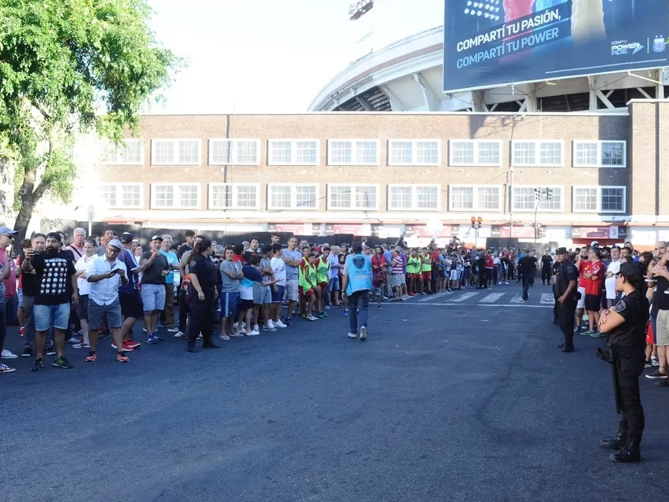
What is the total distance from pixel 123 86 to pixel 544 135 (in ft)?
113

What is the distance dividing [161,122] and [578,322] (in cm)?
4606

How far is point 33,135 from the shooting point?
2510cm

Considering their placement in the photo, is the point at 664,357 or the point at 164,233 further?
the point at 164,233

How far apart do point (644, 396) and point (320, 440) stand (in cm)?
455

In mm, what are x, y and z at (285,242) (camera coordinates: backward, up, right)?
(-31039, 363, -2129)

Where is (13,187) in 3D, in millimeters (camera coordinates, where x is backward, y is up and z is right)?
(-33620, 2956, -15044)

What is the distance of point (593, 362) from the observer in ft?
36.6

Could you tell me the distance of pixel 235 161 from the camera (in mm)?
55264

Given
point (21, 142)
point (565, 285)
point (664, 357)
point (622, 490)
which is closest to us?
point (622, 490)

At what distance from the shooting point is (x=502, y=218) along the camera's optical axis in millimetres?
52284

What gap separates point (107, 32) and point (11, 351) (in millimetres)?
16383

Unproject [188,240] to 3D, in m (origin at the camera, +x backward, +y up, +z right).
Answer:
(-14.73, 0.21, -3.02)

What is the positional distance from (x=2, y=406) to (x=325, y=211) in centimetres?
4682

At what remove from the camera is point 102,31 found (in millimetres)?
24488

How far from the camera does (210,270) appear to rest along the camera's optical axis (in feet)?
40.9

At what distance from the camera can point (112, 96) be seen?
90.8ft

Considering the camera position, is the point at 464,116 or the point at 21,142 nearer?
the point at 21,142

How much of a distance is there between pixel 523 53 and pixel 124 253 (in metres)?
43.8

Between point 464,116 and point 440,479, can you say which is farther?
point 464,116

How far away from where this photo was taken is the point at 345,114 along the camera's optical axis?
54.3 meters

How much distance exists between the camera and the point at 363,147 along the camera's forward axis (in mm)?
54204

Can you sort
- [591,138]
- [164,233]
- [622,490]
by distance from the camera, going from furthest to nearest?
1. [591,138]
2. [164,233]
3. [622,490]
